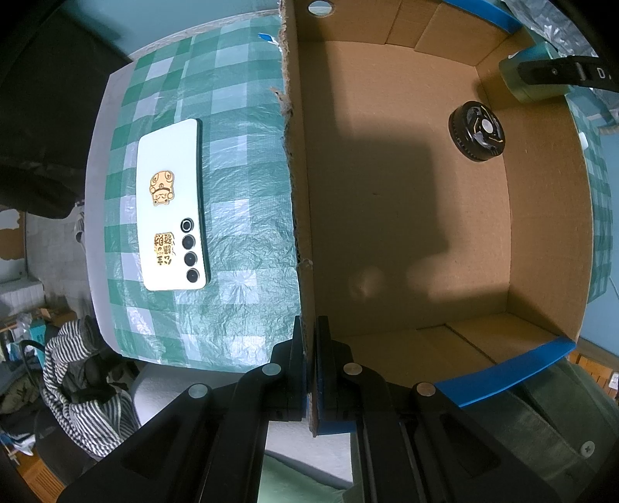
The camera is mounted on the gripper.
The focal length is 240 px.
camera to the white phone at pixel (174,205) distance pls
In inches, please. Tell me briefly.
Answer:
From the lens, the white phone at pixel (174,205) is about 7.3 inches away.
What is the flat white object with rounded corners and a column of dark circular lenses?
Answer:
A smartphone
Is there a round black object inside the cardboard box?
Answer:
Yes, a round black object is inside the cardboard box.
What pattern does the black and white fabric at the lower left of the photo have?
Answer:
Stripes
